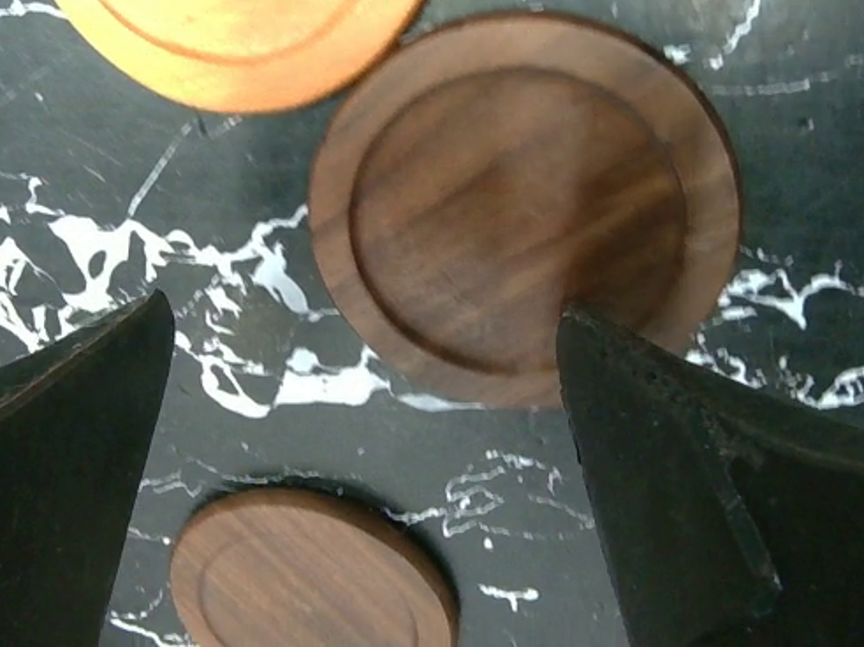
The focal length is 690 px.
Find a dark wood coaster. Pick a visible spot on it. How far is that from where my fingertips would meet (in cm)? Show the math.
Where the fingertips would meet: at (360, 317), depth ~ 14.9 cm
Dark wood coaster: at (525, 167), depth ~ 14.0 cm
Forward = object depth - fingertip depth = 14.0 - 14.9 = -0.9 cm
Right of the fingertips ~ 3.4 cm
Down from the fingertips ~ -3.1 cm
Distance = sqrt(forward**2 + right**2 + down**2) = sqrt((-0.9)**2 + 3.4**2 + (-3.1)**2) = 4.7 cm
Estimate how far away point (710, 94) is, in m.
0.133
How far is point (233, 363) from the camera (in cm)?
18.3
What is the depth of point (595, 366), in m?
0.122
